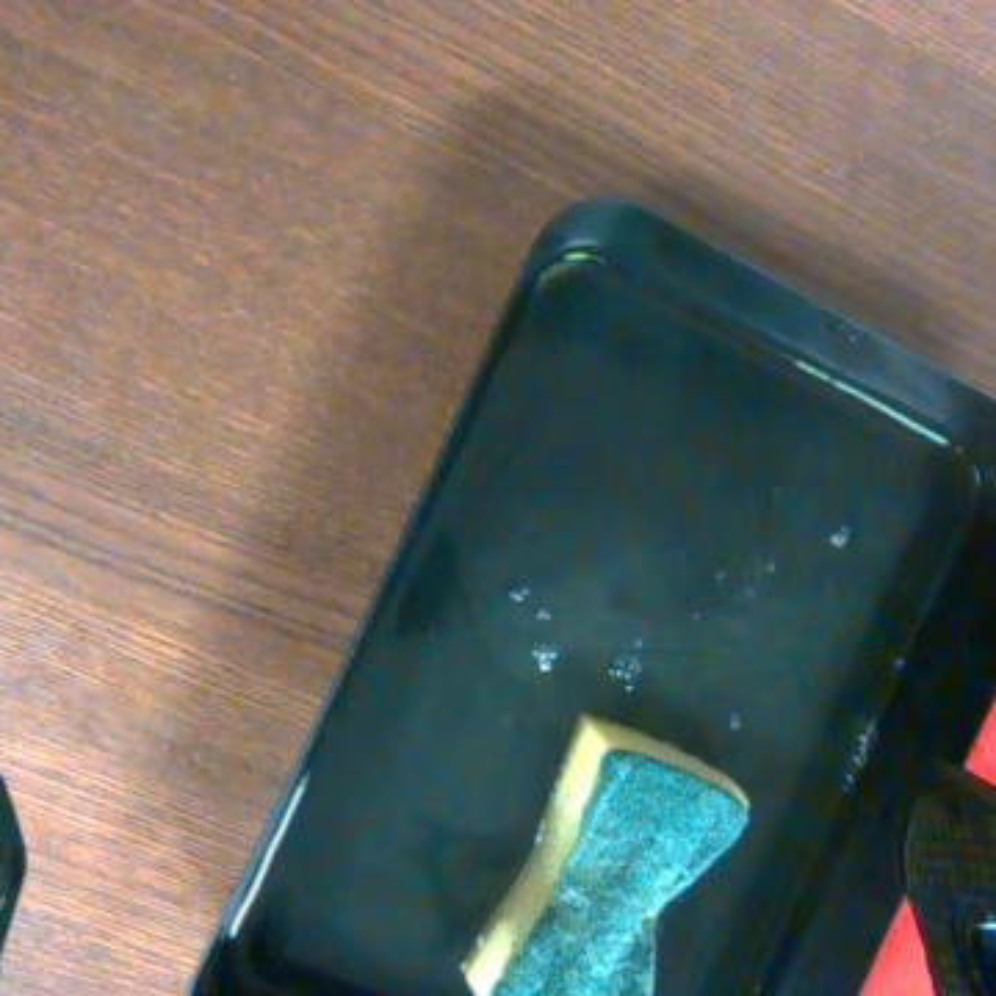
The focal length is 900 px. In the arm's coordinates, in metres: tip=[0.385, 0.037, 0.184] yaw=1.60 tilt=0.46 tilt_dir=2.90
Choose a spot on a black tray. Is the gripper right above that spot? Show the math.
Black tray: at (745, 510)
Where the gripper would land: (386, 605)
Offset right in the picture ~ 0.119 m
Offset up in the picture ~ 0.029 m
Picture right, in the arm's axes = (cos(yaw), sin(yaw)) = (cos(1.60), sin(1.60)) = (-0.029, 1.000)
Picture up, in the arm's axes = (-sin(yaw), cos(yaw)) = (-1.000, -0.029)
Move = offset right * picture right + offset up * picture up = 0.119 * (-0.029, 1.000) + 0.029 * (-1.000, -0.029) = (-0.032, 0.118) m
New position = tip + move = (0.385, 0.037) + (-0.032, 0.118) = (0.353, 0.155) m
Length of the move = sqrt((-0.032)**2 + 0.118**2) = 0.122 m
Lined up (within 0.02 m)? 0.122 >= 0.02, so no
